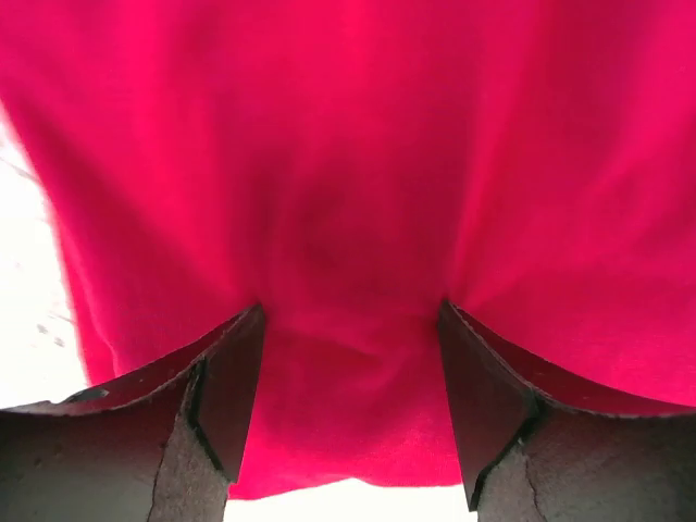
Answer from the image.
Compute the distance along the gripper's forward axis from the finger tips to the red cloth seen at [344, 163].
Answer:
0.016 m.
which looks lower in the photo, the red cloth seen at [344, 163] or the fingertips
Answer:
The fingertips.
